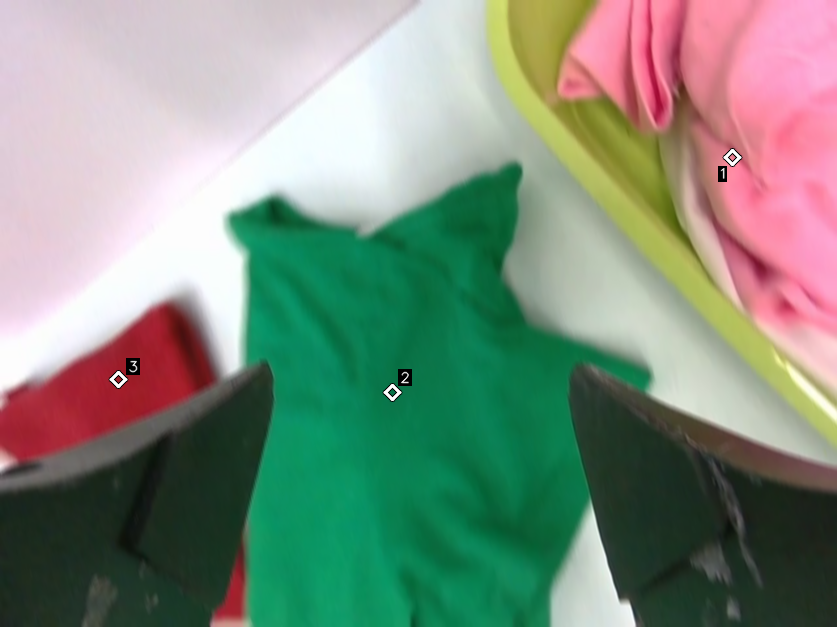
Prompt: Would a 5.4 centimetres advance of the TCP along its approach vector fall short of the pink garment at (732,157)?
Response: Yes

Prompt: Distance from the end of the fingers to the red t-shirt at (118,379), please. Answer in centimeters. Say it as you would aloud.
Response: Thirty centimetres

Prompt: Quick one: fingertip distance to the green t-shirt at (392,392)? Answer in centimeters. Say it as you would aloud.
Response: Fifteen centimetres

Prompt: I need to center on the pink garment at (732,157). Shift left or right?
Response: Right

